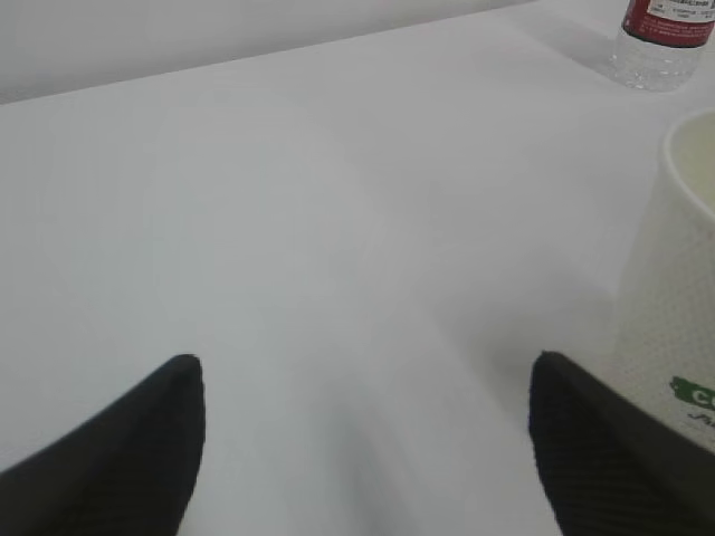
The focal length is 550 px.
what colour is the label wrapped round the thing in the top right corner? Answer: dark red and white
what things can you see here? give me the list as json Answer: ["paper cup", "bottle", "white table", "black gripper fingers"]
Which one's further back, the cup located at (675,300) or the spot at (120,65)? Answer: the spot at (120,65)
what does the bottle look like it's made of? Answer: clear plastic
